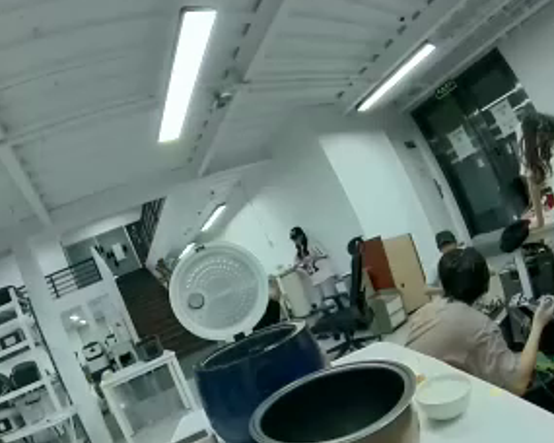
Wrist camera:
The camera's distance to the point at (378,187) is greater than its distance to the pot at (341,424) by 366 cm.
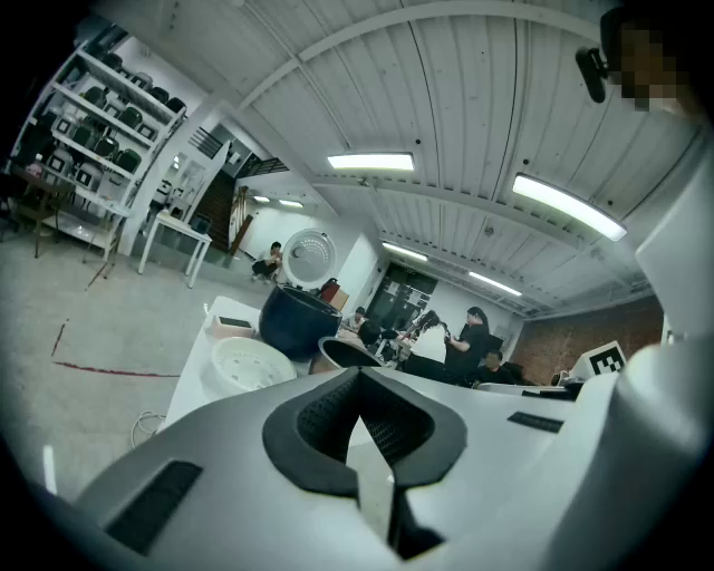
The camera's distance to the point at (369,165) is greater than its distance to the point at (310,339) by 126 cm.
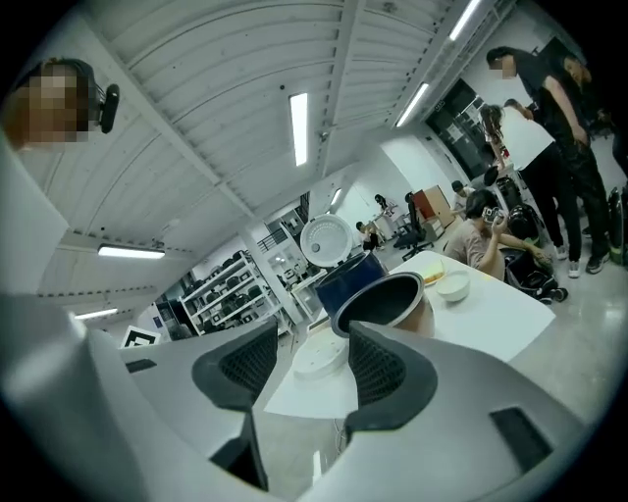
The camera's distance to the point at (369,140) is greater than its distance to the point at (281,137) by 95 cm.
